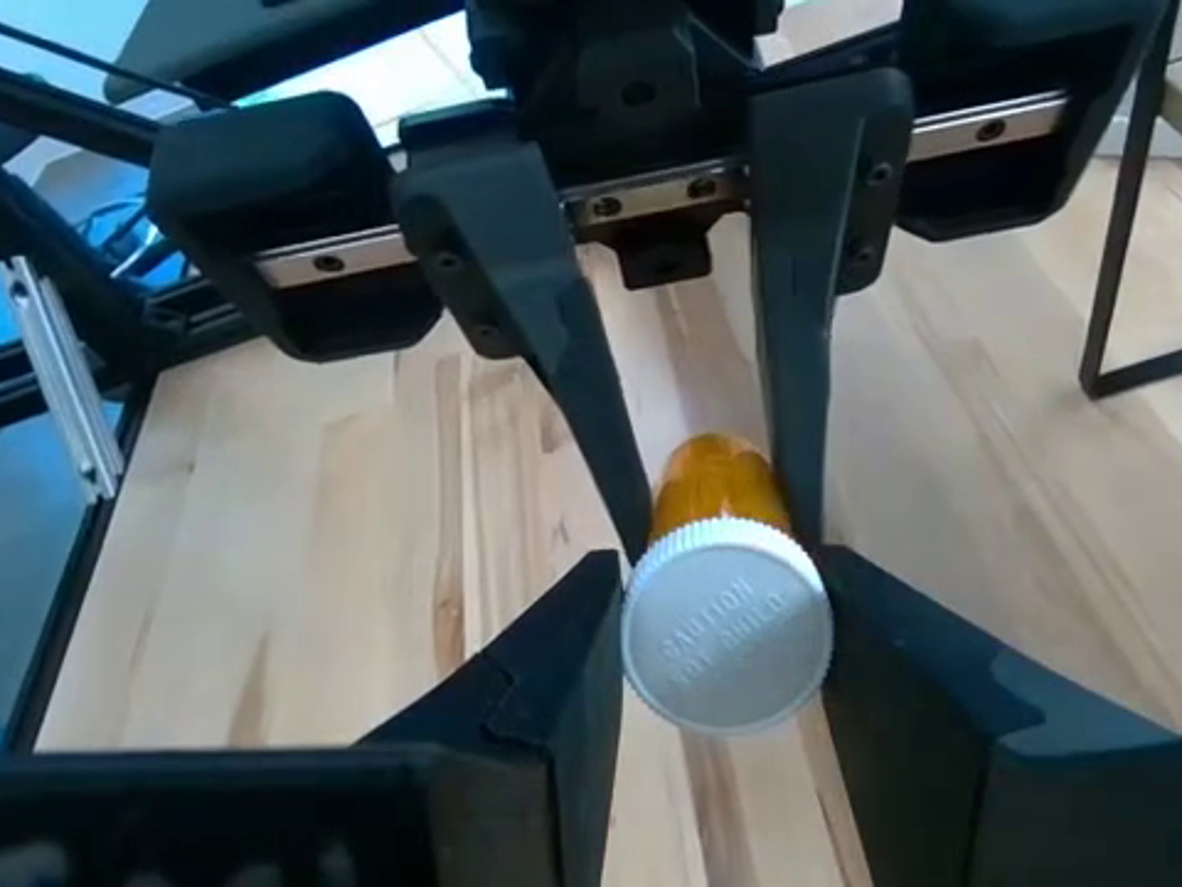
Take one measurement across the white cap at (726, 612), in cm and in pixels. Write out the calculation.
Actual size: about 2.6 cm
Edge pixels: (726, 518), (726, 733)
Size in the image = 733 - 518 = 215 px
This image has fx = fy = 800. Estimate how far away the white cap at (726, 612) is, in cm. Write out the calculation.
Depth = focal length * actual size / size in the image = 800 * 2.6 / 215 = 9.7 cm
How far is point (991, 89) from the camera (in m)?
0.15
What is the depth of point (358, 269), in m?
0.16
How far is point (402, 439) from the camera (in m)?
0.44
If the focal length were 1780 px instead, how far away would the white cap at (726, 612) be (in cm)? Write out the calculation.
Depth = focal length * actual size / size in the image = 1780 * 2.6 / 215 = 21.5 cm
